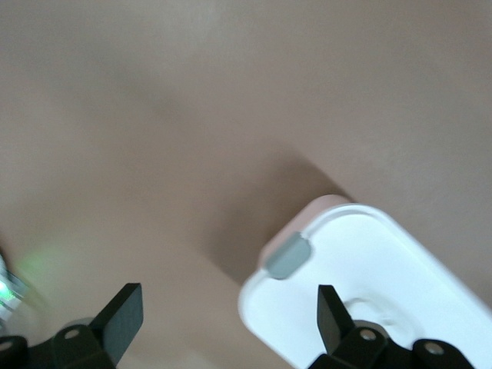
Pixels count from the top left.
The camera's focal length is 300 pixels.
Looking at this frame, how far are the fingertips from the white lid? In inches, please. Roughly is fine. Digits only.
11
